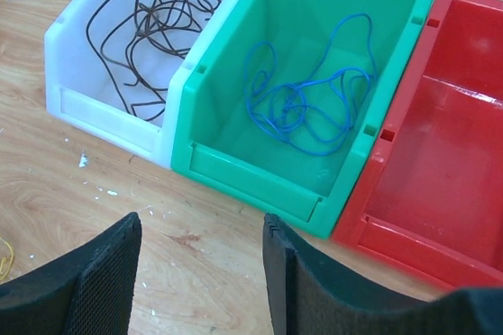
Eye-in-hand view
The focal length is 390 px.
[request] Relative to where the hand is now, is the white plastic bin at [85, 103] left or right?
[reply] My answer: left.
